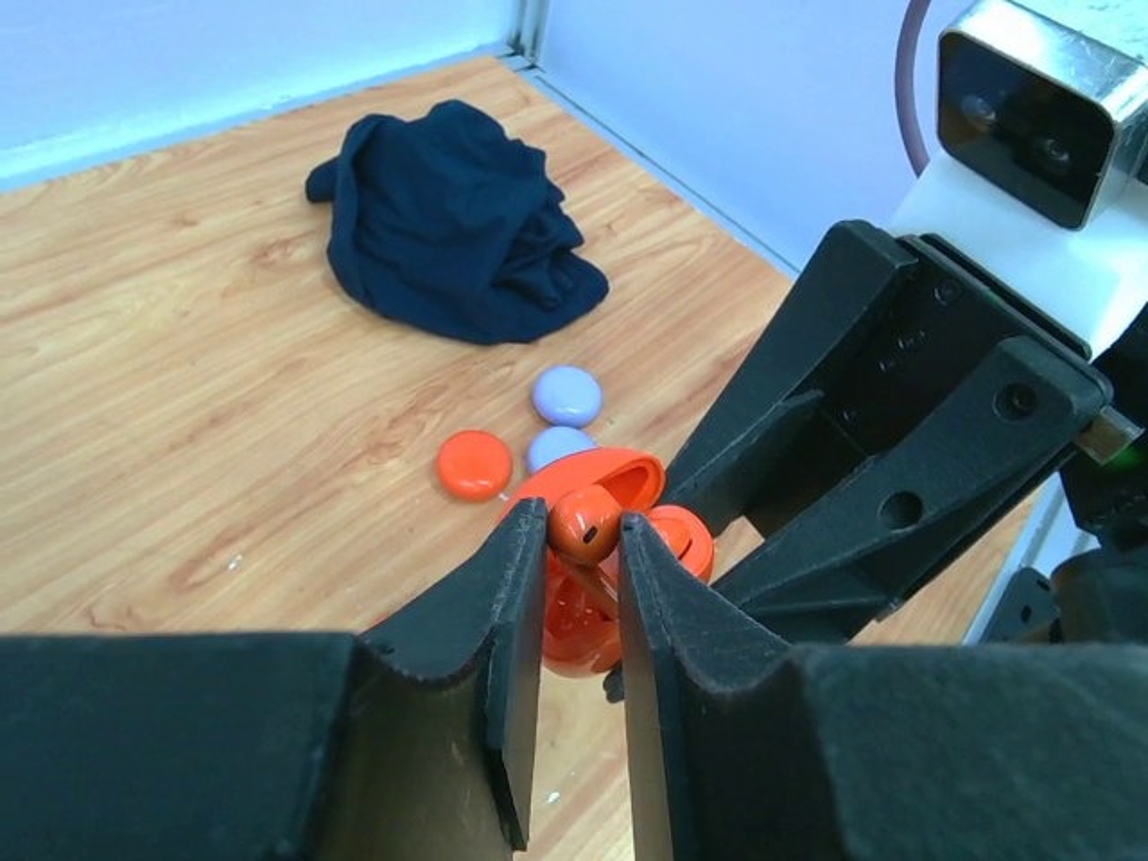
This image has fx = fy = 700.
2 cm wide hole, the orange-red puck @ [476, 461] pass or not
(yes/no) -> no
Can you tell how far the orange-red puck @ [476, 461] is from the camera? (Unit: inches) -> The orange-red puck @ [476, 461] is at a depth of 17.5 in.
